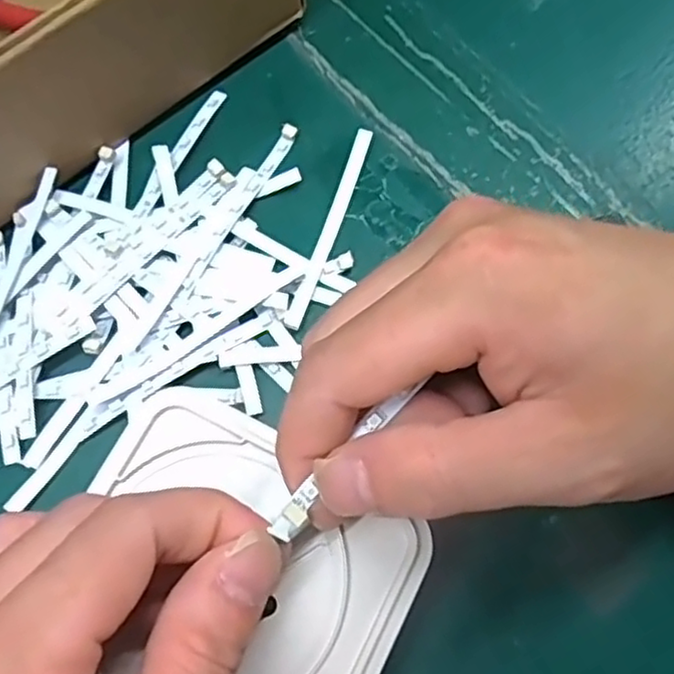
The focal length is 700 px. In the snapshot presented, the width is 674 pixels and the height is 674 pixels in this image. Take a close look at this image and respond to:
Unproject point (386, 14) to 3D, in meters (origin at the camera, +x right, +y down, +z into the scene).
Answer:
(0.022, -0.142, 0.308)

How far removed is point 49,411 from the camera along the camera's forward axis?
0.807 feet

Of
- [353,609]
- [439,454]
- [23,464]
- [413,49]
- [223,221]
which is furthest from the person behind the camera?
[413,49]

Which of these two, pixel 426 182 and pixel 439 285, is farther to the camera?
pixel 426 182

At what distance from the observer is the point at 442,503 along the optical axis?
15.5 cm

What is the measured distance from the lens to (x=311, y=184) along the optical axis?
279 millimetres

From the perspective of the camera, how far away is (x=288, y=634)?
191 mm

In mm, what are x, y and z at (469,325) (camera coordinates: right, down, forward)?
(29, -2, 152)

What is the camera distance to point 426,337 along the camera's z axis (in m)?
0.15

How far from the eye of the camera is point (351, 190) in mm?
279

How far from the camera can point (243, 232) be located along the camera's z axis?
26.9 centimetres

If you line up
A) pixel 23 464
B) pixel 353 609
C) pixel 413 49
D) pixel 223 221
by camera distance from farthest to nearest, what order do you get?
1. pixel 413 49
2. pixel 223 221
3. pixel 23 464
4. pixel 353 609

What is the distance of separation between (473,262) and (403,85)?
0.556 feet

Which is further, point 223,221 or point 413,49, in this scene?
point 413,49

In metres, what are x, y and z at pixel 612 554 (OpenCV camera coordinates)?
(0.092, 0.073, 0.234)

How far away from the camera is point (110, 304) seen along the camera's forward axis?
25.4 centimetres

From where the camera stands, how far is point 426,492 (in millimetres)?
155

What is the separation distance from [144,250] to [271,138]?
7.1cm

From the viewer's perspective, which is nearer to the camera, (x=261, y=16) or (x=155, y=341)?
(x=155, y=341)

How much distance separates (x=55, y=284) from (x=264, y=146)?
0.320 ft

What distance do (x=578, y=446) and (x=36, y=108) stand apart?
209 millimetres

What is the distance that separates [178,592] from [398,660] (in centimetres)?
10.6

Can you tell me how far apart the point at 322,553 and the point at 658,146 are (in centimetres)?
21.4
